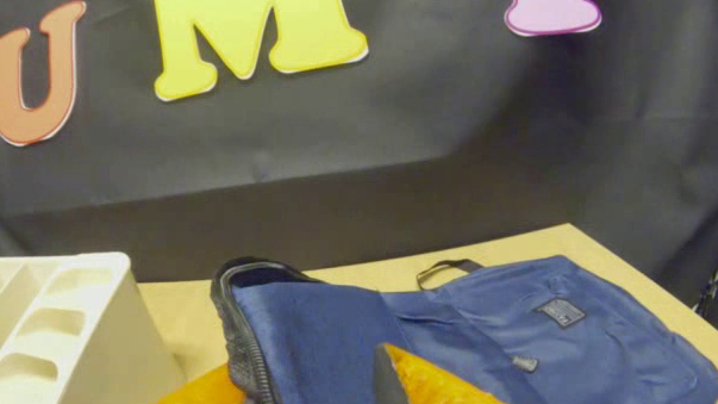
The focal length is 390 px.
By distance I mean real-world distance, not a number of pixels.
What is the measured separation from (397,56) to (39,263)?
60.6 cm

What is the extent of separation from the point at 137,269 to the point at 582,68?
36.91 inches

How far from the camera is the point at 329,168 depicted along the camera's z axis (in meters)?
0.62

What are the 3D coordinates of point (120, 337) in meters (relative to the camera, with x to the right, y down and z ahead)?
(-0.213, 0.141, 0.288)

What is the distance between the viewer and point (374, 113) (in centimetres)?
59.5

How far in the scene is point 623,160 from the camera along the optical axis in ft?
2.05

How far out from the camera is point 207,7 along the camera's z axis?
1.758ft

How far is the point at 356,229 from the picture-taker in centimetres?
66.7

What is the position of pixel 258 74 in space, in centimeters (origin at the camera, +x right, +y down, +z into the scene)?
(-15.2, -23.0, 57.5)

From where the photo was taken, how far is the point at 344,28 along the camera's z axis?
1.820 feet

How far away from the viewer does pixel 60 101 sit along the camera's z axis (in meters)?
0.56

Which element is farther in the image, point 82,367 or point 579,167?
point 579,167

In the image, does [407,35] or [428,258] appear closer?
[407,35]

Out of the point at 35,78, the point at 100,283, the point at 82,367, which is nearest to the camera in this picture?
the point at 82,367

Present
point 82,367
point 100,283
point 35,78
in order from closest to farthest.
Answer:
point 82,367 → point 100,283 → point 35,78

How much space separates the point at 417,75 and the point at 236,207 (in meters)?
0.38

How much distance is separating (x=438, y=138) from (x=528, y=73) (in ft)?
0.66

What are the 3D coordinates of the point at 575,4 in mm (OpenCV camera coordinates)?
(382, -379, 515)

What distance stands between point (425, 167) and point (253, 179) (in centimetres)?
28.0

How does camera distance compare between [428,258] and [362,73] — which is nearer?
[362,73]

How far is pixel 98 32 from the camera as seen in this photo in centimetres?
53.3

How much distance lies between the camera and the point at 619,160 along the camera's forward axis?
0.62 meters

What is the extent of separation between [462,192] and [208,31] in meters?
0.52
